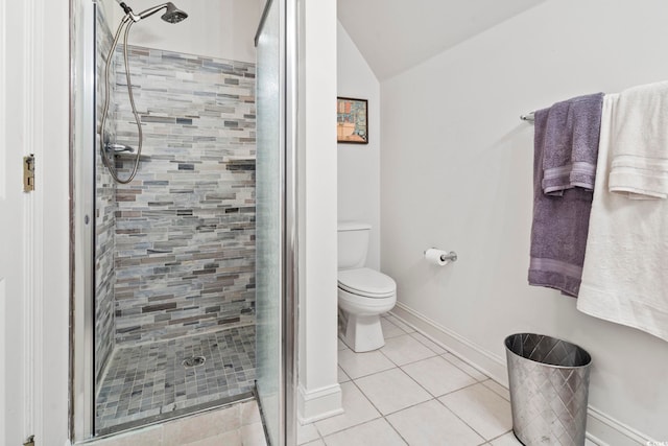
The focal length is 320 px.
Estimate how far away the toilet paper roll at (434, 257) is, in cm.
203.1
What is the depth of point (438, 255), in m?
2.014
